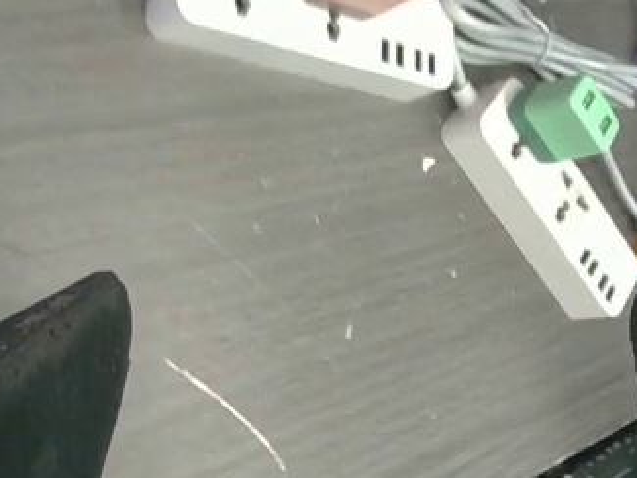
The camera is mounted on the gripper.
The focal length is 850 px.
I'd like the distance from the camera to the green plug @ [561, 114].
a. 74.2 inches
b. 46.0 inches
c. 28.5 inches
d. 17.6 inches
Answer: d. 17.6 inches
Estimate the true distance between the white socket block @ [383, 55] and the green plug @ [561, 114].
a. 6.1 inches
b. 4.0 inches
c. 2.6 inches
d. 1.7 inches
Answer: b. 4.0 inches
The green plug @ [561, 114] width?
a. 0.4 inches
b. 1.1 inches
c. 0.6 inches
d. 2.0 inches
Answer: d. 2.0 inches
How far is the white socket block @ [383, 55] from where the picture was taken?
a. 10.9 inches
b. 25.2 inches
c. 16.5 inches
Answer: c. 16.5 inches
